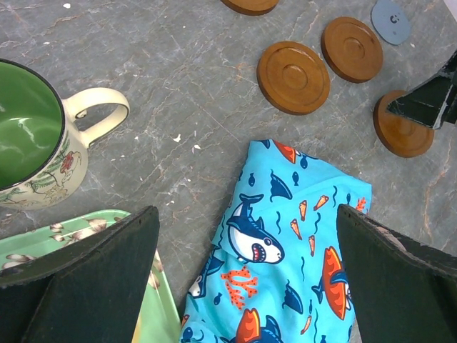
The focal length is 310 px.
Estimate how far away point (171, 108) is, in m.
0.374
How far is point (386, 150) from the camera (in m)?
0.469
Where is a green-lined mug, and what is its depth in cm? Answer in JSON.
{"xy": [14, 142], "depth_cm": 30.6}
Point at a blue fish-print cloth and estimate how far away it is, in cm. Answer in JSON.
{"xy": [268, 287], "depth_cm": 33.2}
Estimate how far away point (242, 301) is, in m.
0.324
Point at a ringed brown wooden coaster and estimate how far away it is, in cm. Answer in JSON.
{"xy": [353, 53], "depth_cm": 48.2}
